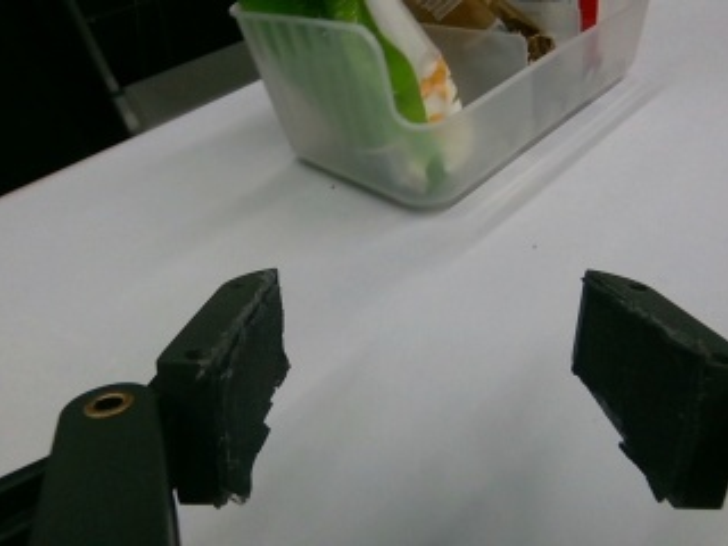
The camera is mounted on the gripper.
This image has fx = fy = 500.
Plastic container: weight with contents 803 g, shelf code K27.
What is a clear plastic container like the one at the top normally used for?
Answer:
Storing and organising small items.
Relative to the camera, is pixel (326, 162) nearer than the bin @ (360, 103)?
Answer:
Nope
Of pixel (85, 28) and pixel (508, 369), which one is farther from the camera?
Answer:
Pixel (85, 28)
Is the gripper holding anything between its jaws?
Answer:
No, nothing.
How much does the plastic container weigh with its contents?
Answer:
803 g.
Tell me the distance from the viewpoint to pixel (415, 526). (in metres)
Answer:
0.145 m
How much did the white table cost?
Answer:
The photo can't tell me what the table cost.
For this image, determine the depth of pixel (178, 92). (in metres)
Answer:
1.642 m
